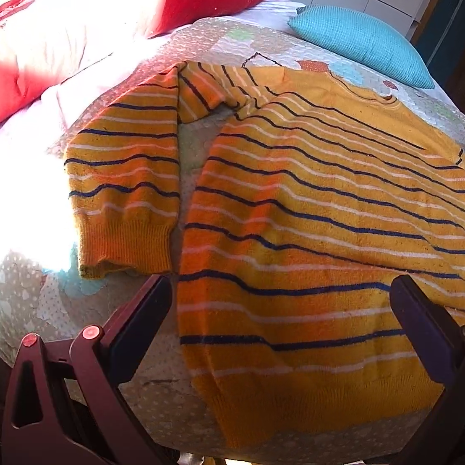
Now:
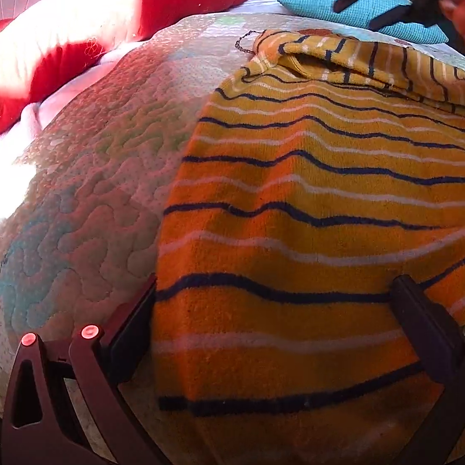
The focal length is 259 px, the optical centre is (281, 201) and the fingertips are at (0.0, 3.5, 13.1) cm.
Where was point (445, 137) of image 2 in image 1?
[386, 195]
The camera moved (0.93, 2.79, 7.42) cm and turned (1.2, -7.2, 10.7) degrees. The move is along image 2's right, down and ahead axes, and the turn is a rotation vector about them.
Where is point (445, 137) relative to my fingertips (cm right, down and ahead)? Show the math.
Match in image 1: (386, 195)
Lens distortion: too large to triangulate
Depth: about 18.2 cm
Right of the camera: about 14.0 cm
Down from the camera: about -5.4 cm
From the fingertips = (right, down, depth) - fingertips = (14.0, -5.4, 18.2) - (0.0, 3.5, 13.1) = (14.0, -8.9, 5.1) cm
Between the fingers? no
